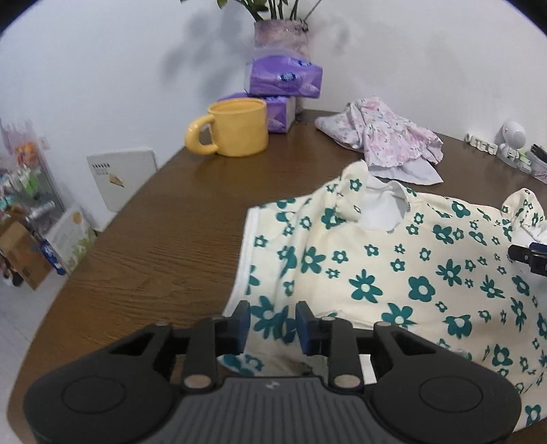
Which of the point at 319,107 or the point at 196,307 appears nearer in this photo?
the point at 196,307

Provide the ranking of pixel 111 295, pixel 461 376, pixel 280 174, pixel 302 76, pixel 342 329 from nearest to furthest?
pixel 461 376 → pixel 342 329 → pixel 111 295 → pixel 280 174 → pixel 302 76

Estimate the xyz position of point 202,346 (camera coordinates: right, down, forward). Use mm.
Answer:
(-23, 33, 78)

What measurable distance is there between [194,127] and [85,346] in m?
0.32

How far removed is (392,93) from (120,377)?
747mm

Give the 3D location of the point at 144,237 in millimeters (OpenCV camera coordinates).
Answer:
(-146, -11, 264)

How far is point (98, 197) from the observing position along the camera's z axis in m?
1.05

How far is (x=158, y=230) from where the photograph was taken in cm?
27.3

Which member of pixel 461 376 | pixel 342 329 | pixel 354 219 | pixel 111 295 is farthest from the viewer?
pixel 354 219

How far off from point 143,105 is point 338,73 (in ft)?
2.07

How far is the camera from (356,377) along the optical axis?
0.06 meters

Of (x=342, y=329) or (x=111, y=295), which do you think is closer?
(x=342, y=329)

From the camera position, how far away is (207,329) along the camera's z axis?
9.0 cm

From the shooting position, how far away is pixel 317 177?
0.34 metres

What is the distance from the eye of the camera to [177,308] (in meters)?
0.20

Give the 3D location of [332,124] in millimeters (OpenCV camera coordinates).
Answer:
(111, -229, 429)

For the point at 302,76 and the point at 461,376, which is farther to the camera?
the point at 302,76

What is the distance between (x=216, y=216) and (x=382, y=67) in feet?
1.93

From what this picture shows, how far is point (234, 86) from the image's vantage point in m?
0.61

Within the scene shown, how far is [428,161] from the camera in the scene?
38.9 cm

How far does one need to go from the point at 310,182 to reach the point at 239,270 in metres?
0.17

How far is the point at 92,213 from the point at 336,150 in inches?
52.86

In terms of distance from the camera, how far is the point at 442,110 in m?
0.51
